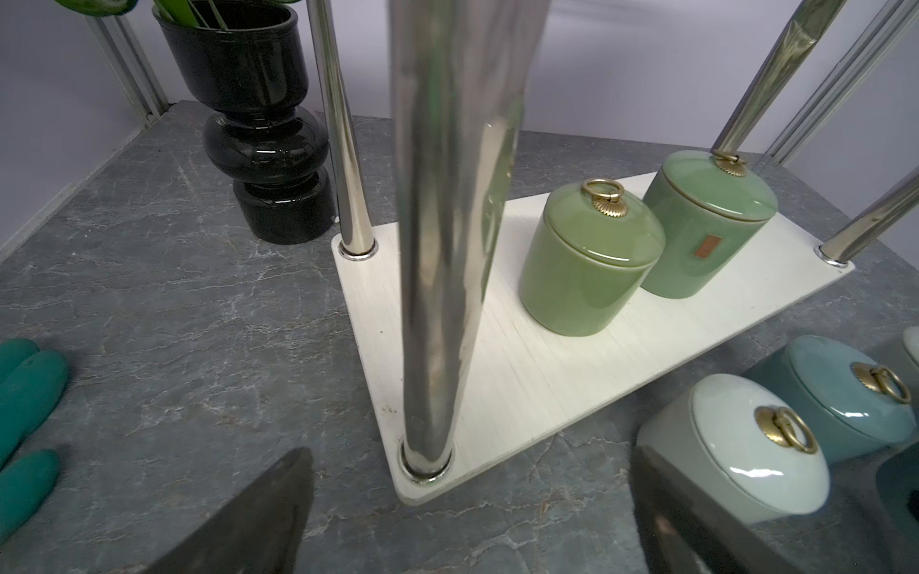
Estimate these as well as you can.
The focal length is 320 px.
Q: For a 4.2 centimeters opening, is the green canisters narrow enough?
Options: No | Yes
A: No
